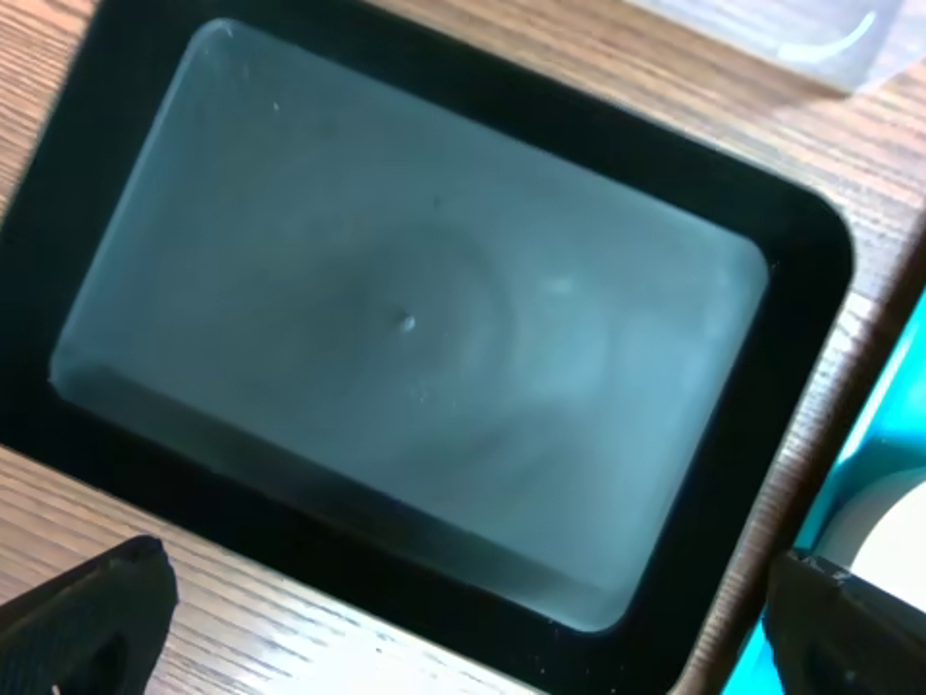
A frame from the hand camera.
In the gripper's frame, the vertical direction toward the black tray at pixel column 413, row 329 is down.
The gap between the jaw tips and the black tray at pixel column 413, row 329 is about 16.2 cm.
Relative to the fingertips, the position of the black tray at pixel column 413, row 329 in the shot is higher.
